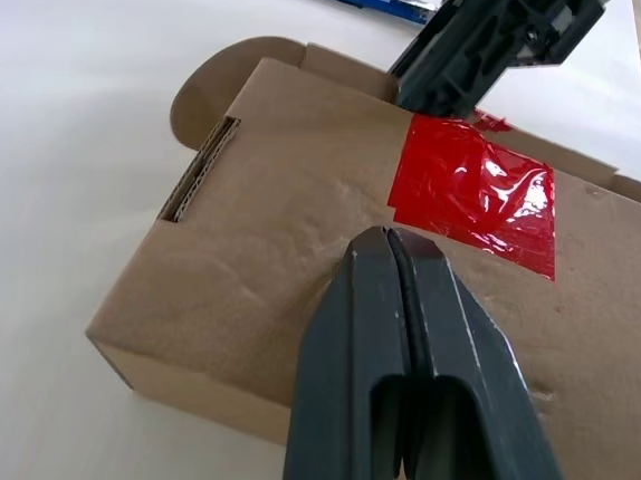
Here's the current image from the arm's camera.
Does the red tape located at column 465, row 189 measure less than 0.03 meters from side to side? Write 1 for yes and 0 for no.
0
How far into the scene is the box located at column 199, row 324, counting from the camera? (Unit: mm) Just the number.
85
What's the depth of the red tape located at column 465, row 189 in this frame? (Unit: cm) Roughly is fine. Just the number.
12
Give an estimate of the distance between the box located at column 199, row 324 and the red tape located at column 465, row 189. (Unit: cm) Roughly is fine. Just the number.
8
